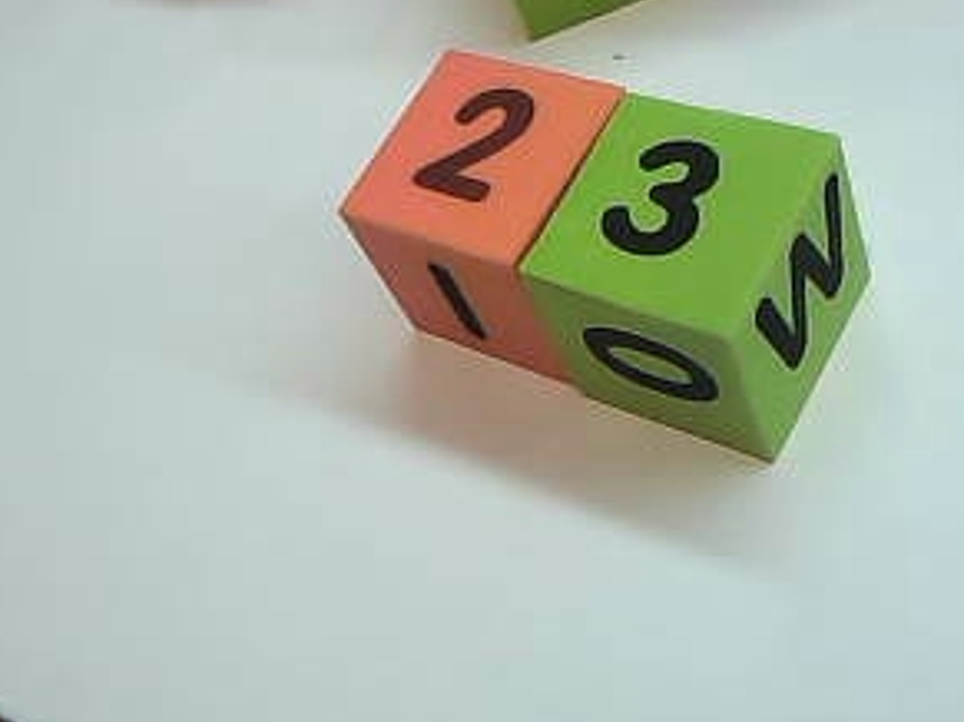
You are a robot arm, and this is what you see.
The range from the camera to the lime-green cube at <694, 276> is 294 millimetres.
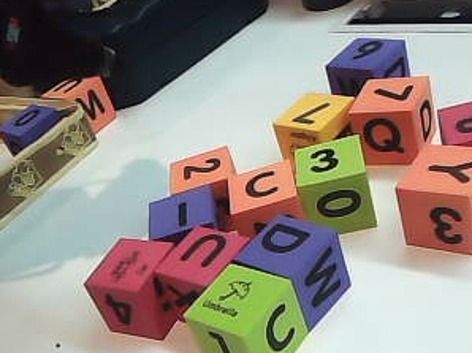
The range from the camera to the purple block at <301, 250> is 459 millimetres.
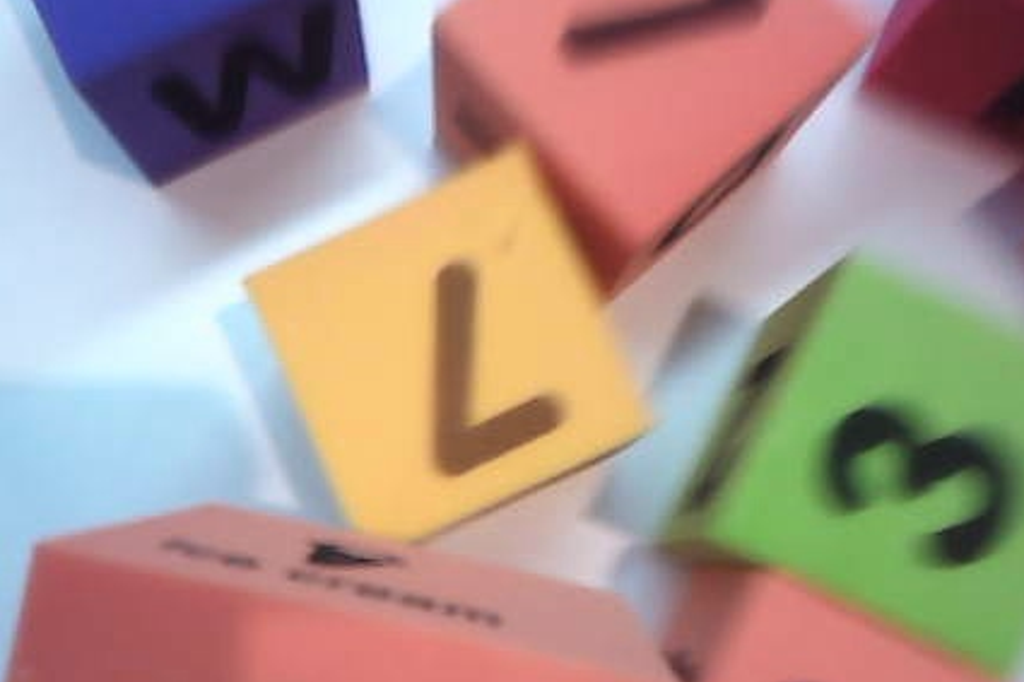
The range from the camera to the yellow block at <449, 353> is 171 millimetres.
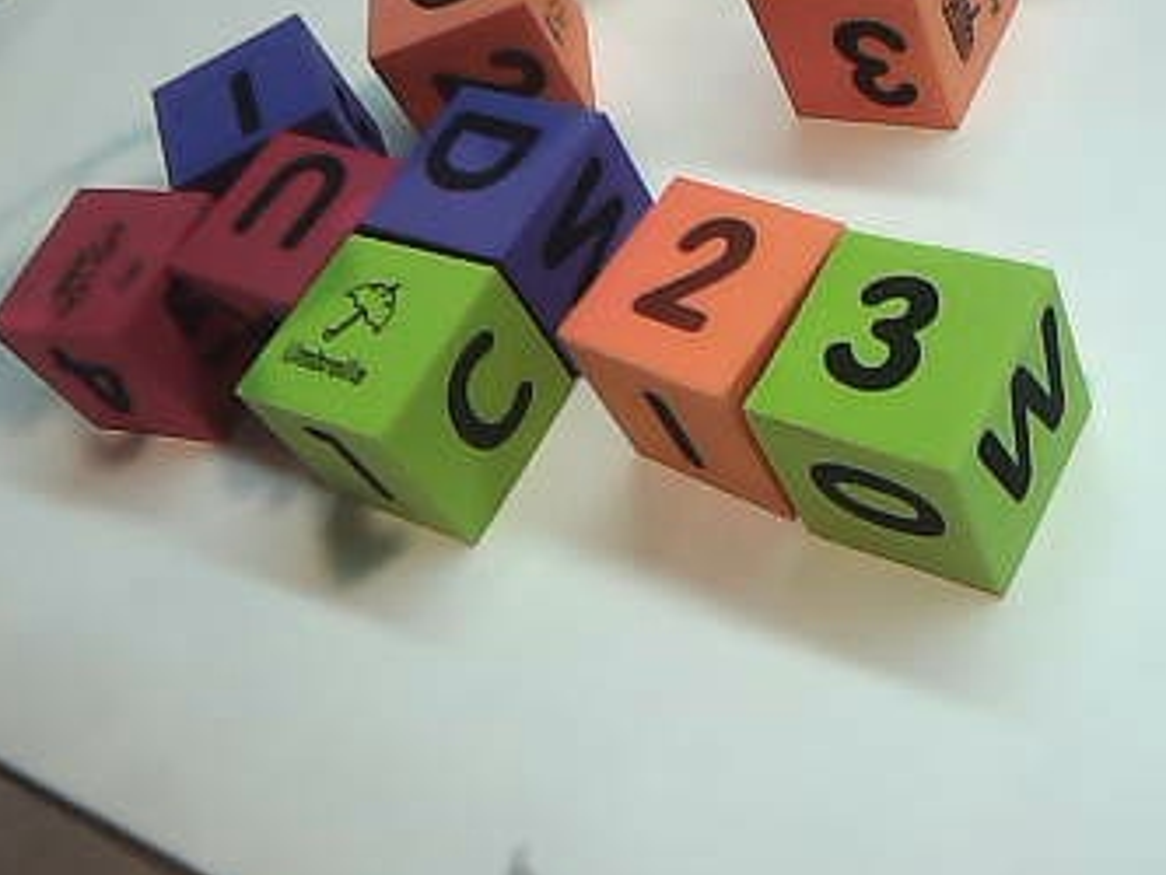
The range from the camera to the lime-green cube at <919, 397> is 314 millimetres.
